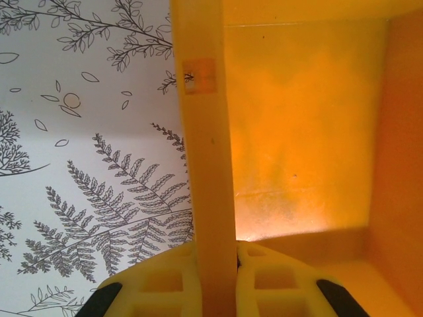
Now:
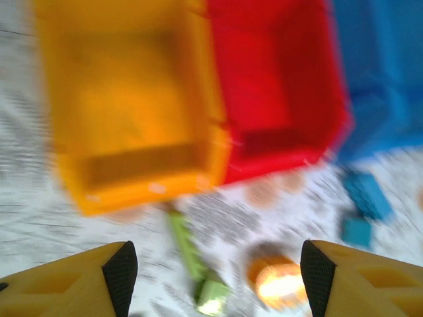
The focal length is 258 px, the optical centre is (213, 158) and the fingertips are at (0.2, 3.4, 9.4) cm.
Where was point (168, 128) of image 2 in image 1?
[344, 203]
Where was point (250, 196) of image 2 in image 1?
out of view
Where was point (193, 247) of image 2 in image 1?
out of view
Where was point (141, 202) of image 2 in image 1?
out of view
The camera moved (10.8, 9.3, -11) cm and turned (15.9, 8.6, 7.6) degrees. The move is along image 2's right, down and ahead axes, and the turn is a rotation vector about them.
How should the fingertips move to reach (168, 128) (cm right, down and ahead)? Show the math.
Same point in image 1: (344, 203)
Lens distortion: small
With the camera's turn undone = (344, 203) rotated by (-15.9, -8.6, -7.6) degrees = (316, 260)
Disparity in x = 316 - 168 = 148 px
Pixels from centre = 316 - 213 = 103 px
Depth = (focal length × move right - pixels from centre × move ahead) / disparity = (258 × 10.8 - 103 × (-11)) / 148 = (2786.4 - (-1133)) / 148 = 3919.4 / 148 = 26.5 cm
Right of the camera = (x - centre x) × depth / focal length = (168 - 213) × 26.5 / 258 = -4.6 cm
Down from the camera = (y - centre y) × depth / focal length = (128 - 158) × 26.5 / 258 = -3.1 cm
Offset = (right, down, depth) - fingertips = (-4.6, -3.1, 26.5) - (0.2, 3.4, 9.4) = (-4.8, -6.5, 17.1) cm
Is that point where the fingertips would close? no
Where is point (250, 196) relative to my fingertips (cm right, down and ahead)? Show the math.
Same point in image 1: out of view, so can't triangulate
Depth by eye ≈ 28.7 cm
Right of the camera = (x - centre x) × depth / focal length = (250 - 213) × 28.7 / 258 = 4.1 cm
Down from the camera = (y - centre y) × depth / focal length = (196 - 158) × 28.7 / 258 = 4.2 cm
Offset = (right, down, depth) - fingertips = (4.1, 4.2, 28.7) - (0.2, 3.4, 9.4) = (3.9, 0.8, 19.3) cm
Is that point where the fingertips would close? no
